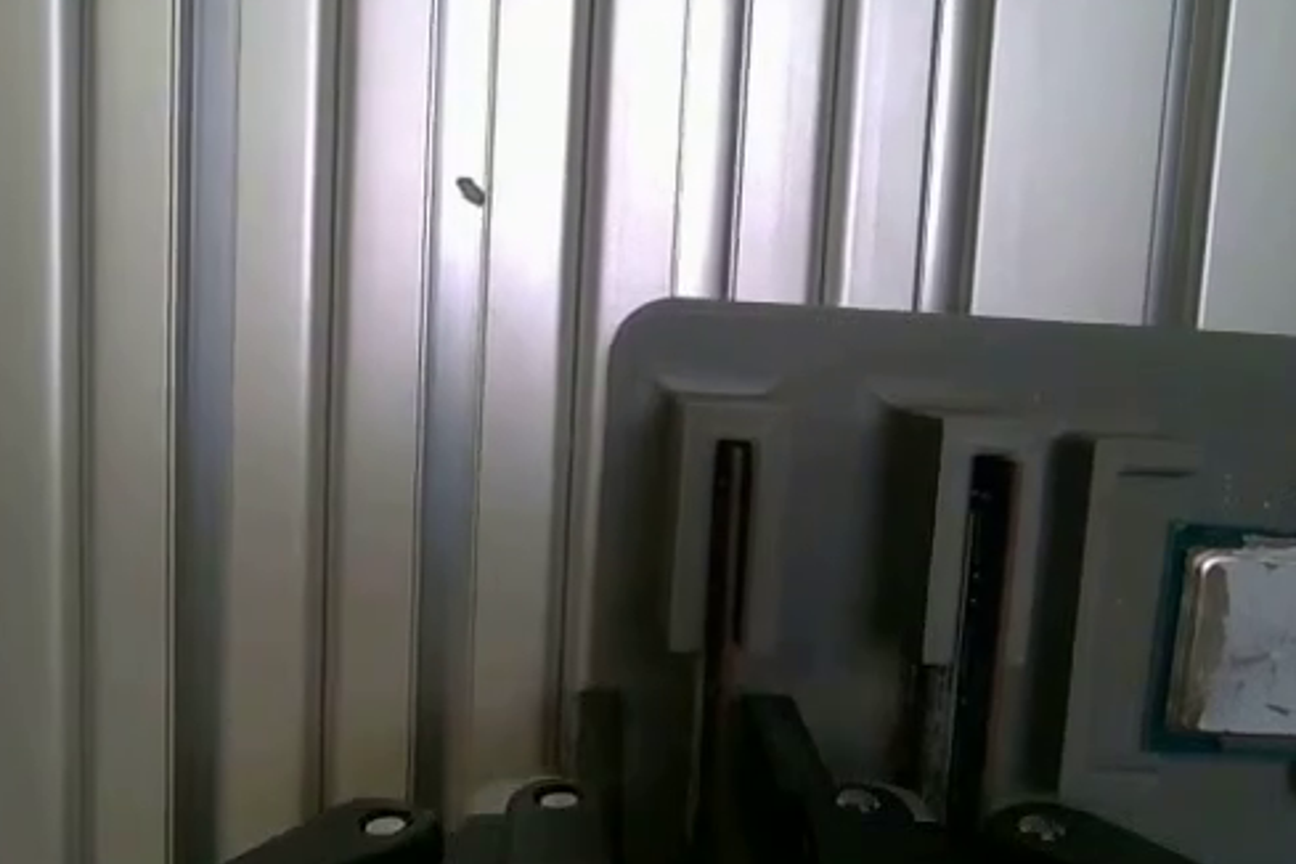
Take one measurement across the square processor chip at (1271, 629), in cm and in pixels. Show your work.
Physical span ≈ 3.6 cm
Edges: (1263, 753), (1278, 534)
Span in the image = √((1278 - 1263)² + (753 - 534)²) = 220 px
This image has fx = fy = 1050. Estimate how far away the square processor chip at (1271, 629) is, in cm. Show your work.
Distance = focal length · physical span / span in the image = 1050 · 3.6 / 220 = 17.2 cm
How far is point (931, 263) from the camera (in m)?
0.17
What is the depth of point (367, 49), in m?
0.16
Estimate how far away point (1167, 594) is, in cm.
16.2
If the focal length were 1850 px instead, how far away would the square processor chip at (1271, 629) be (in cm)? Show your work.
Distance = focal length · physical span / span in the image = 1850 · 3.6 / 220 = 30.3 cm
